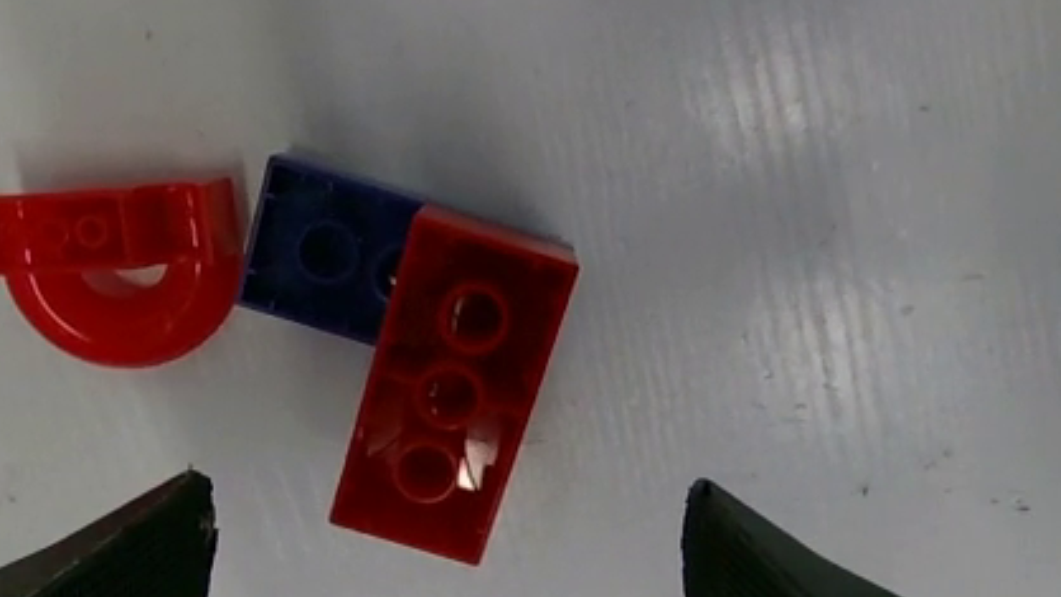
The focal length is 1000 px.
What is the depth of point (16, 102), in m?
0.206
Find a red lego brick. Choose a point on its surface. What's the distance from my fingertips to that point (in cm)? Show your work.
Where the fingertips would meet: at (444, 500), depth ≈ 14.9 cm
Red lego brick: at (478, 301), depth ≈ 18.8 cm
Ahead = object depth - fingertip depth = 18.8 - 14.9 = 3.9 cm
Right of the fingertips ≈ 0.5 cm
Down from the fingertips ≈ -3.3 cm
Distance = √(ahead² + right² + down²) = √(3.9² + 0.5² + (-3.3)²) = 5.1 cm
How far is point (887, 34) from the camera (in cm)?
19.8
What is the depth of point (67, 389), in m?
0.224
